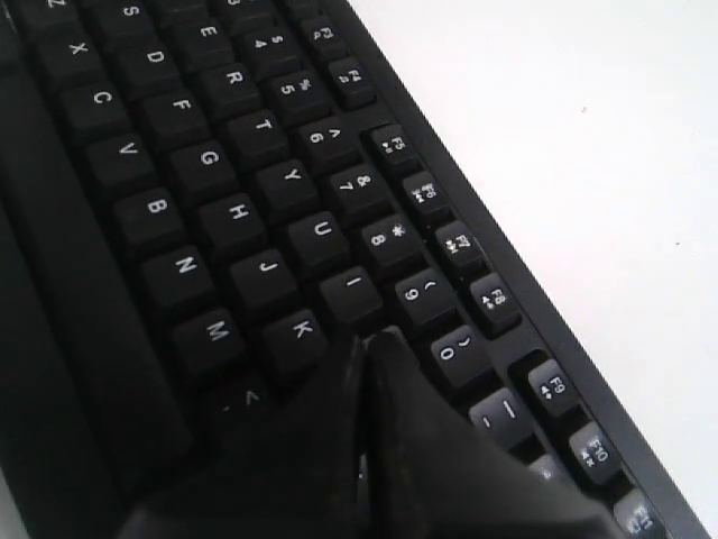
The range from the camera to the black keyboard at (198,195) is 6 inches.
